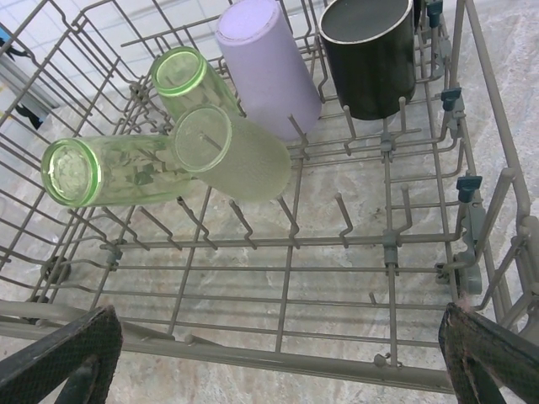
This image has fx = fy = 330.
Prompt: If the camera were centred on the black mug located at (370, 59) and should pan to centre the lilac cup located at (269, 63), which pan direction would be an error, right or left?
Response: right

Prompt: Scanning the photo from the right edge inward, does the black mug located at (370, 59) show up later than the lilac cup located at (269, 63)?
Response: no

